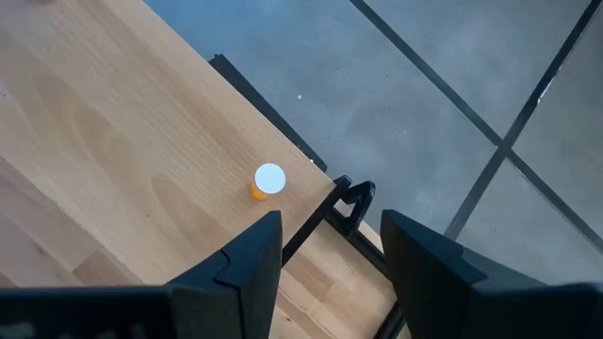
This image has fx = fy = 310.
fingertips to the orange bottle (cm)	15.5
